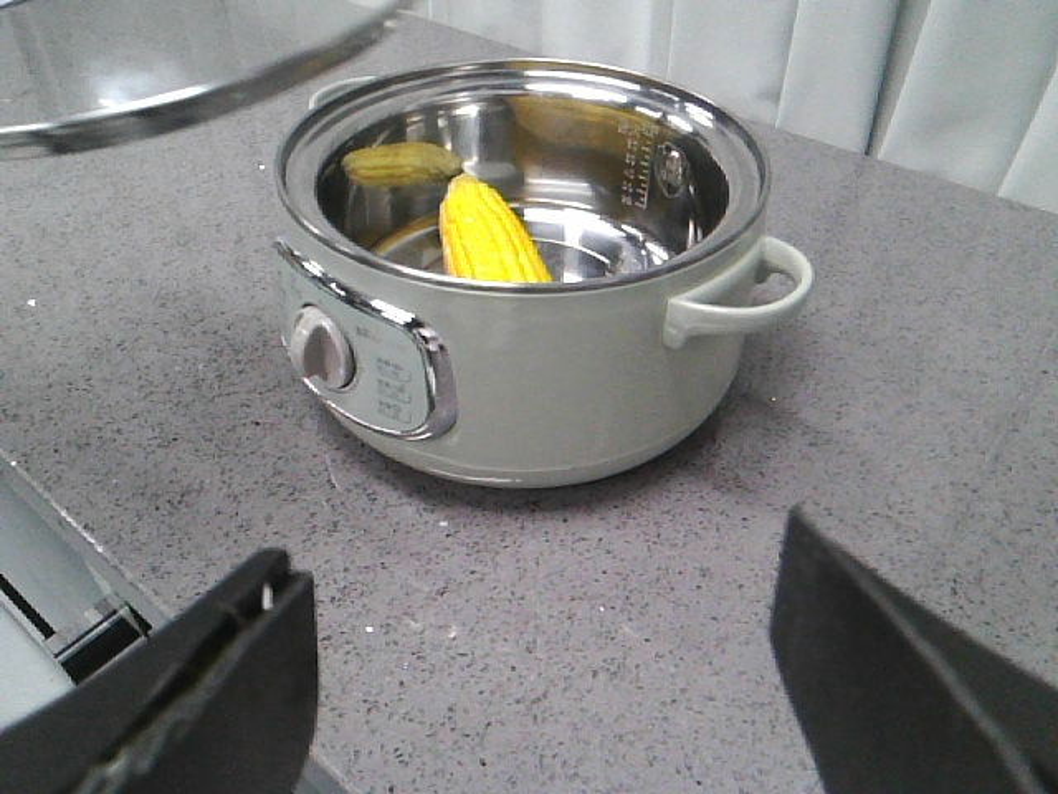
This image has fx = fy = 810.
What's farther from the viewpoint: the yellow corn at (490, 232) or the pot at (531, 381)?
yellow corn

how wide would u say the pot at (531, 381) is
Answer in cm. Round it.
23

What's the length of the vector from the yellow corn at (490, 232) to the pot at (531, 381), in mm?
116

